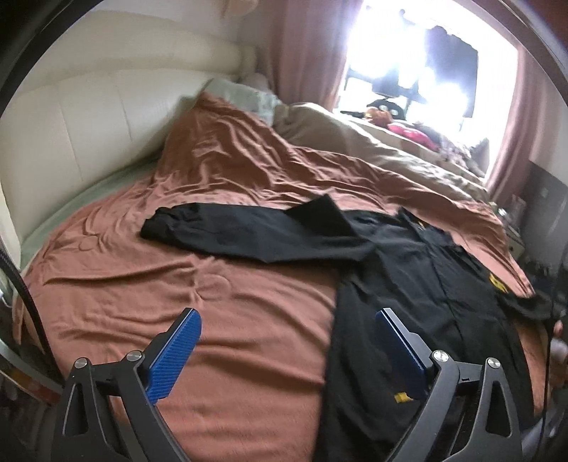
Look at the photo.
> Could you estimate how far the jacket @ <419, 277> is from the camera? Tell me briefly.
Looking through the camera, the jacket @ <419, 277> is about 41.0 centimeters away.
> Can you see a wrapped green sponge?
no
